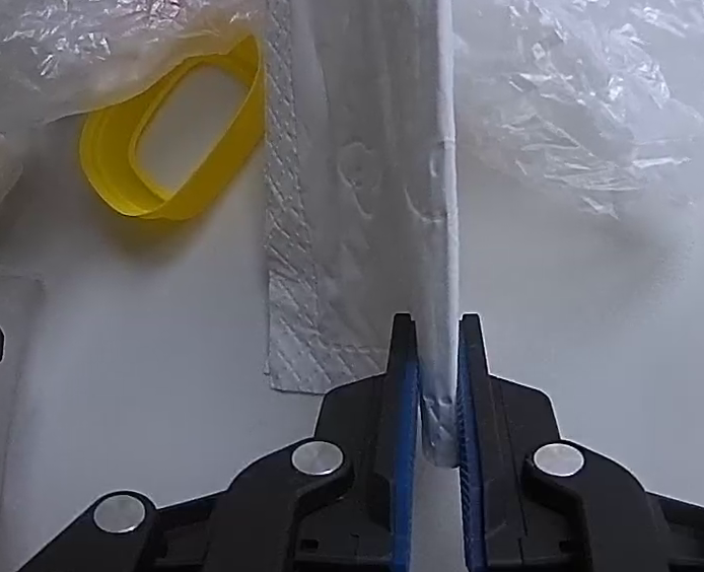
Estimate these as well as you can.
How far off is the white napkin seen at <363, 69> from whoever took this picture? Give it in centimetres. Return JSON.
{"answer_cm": 12.3}

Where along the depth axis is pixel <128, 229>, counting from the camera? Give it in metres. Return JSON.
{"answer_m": 0.209}

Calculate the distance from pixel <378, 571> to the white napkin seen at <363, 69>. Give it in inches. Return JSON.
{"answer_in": 3.8}

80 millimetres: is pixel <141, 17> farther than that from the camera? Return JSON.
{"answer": true}

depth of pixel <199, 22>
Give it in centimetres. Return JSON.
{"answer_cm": 16.3}

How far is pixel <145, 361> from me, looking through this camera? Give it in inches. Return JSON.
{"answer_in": 7.4}

